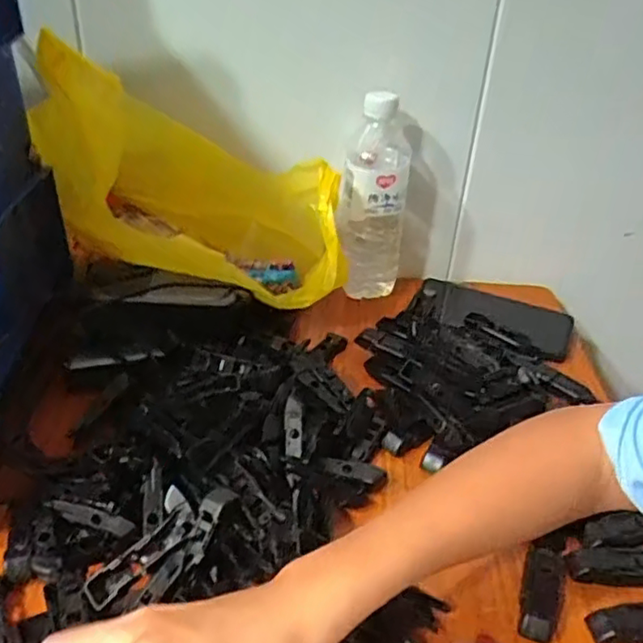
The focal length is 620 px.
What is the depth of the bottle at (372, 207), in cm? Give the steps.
Endpoints: (384, 91), (361, 299)
Real size ≈ 22.0 cm
Size in pixels = √((384 − 361)² + (299 − 91)²) = 209 px
Distance = focal length × real size ÷ size in pixels = 620 × 22.0 ÷ 209 = 65.3 cm
